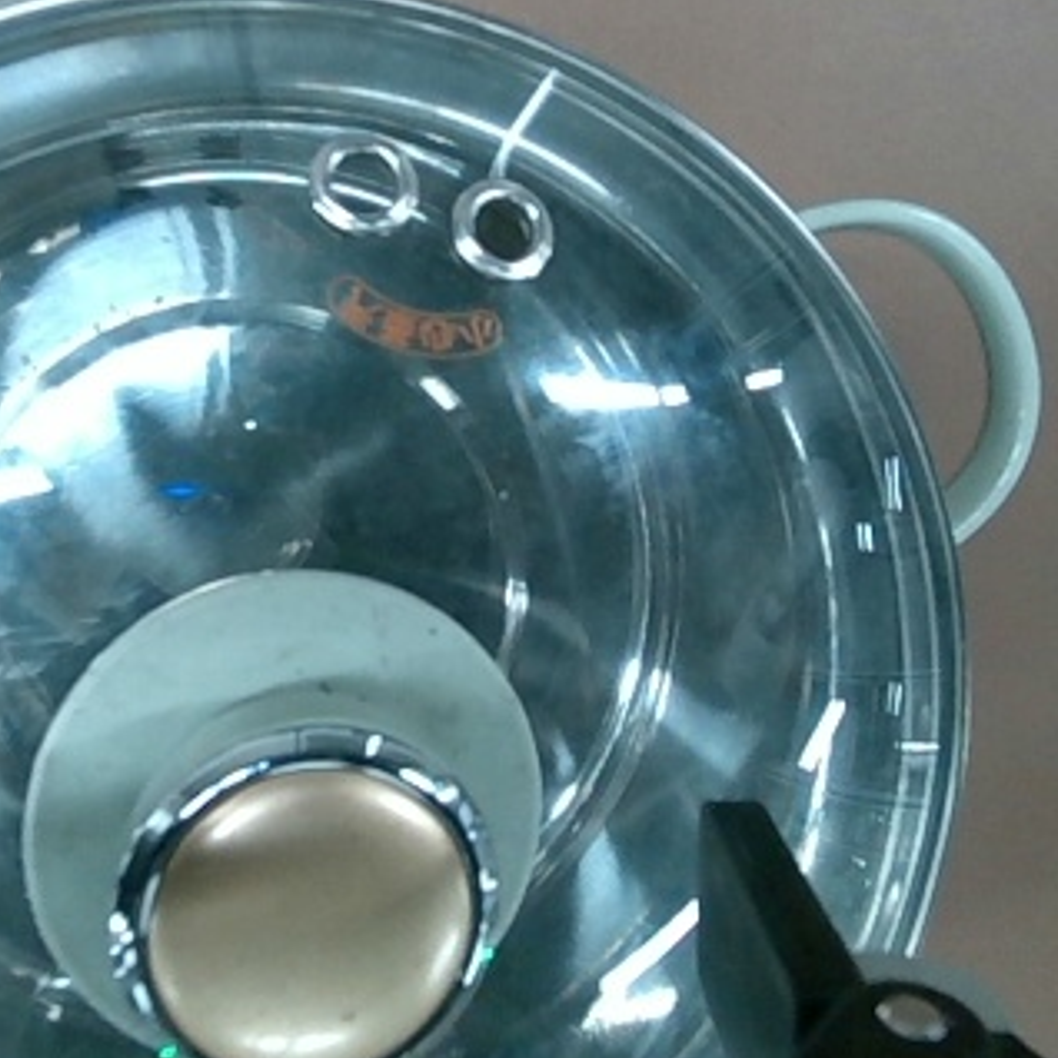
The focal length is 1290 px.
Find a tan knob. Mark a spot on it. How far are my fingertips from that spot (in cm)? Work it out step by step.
Where the fingertips would meet: at (322, 831), depth ≈ 16.4 cm
Tan knob: at (314, 913), depth ≈ 15.5 cm
Ahead = object depth - fingertip depth = 15.5 - 16.4 = -0.9 cm
Right of the fingertips ≈ 0.0 cm
Down from the fingertips ≈ 0.6 cm
Straight-line distance = sqrt(ahead^2 + right^2 + down^2) = sqrt((-0.9)^2 + 0.0^2 + 0.6^2) = 1.1 cm
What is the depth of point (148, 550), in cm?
22.1
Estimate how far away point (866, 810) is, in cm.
23.9
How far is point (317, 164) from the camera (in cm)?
21.1
